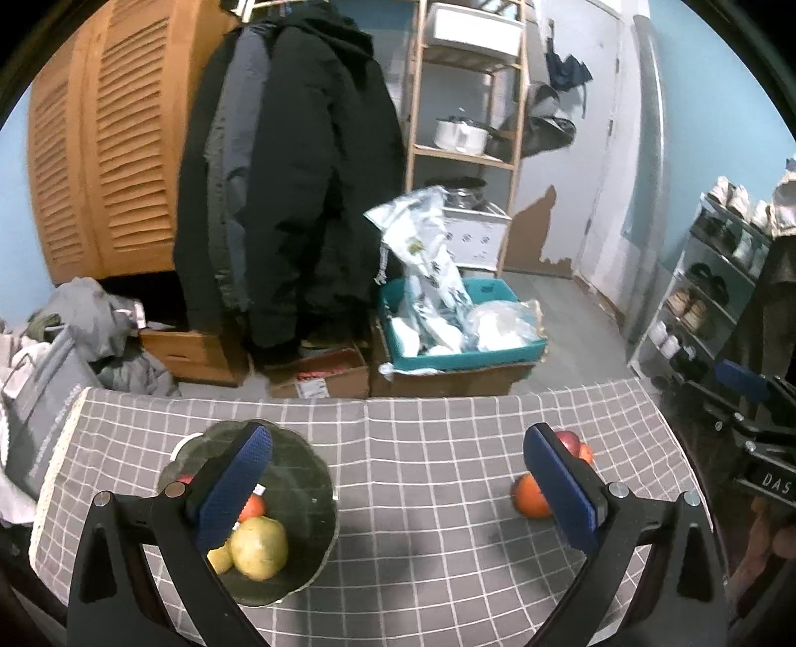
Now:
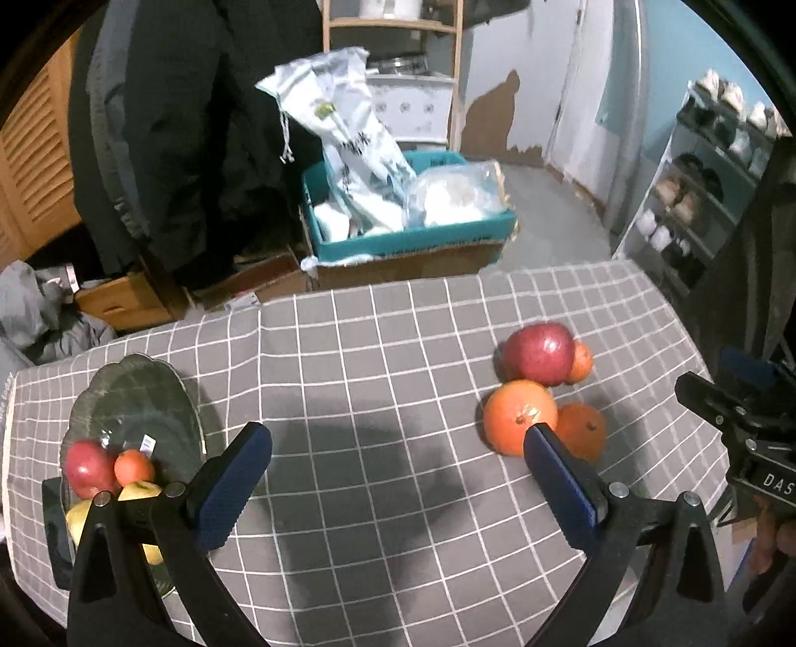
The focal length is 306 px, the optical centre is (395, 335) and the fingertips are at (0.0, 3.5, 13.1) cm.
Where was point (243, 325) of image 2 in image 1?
[350, 413]
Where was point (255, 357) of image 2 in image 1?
[364, 439]
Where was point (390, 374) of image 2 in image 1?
[456, 460]
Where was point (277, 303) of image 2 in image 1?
[378, 402]
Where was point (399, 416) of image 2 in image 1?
[461, 488]
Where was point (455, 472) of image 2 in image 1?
[496, 526]
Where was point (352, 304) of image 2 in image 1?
[432, 410]
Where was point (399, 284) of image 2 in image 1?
[464, 399]
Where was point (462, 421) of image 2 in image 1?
[502, 494]
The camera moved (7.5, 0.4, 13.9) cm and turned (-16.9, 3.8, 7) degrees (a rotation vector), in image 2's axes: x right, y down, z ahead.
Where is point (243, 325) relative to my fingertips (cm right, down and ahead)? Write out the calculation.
Same point in image 1: (350, 413)
Lens distortion: too large to triangulate
Estimated depth ≈ 29.2 cm
Right of the camera ≈ -16.0 cm
Down from the camera ≈ -1.1 cm
From the fingertips = (right, down, depth) - fingertips = (-16.0, -1.1, 29.2) - (0.0, 3.5, 13.1) = (-16.0, -4.6, 16.1) cm
Is that point where the fingertips would close? no
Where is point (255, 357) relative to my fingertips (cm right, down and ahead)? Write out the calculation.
Same point in image 1: (364, 439)
Lens distortion: too large to triangulate
Estimated depth ≈ 27.0 cm
Right of the camera ≈ -13.4 cm
Down from the camera ≈ 2.1 cm
From the fingertips = (right, down, depth) - fingertips = (-13.4, 2.1, 27.0) - (0.0, 3.5, 13.1) = (-13.4, -1.4, 13.9) cm
Is that point where the fingertips would close? no
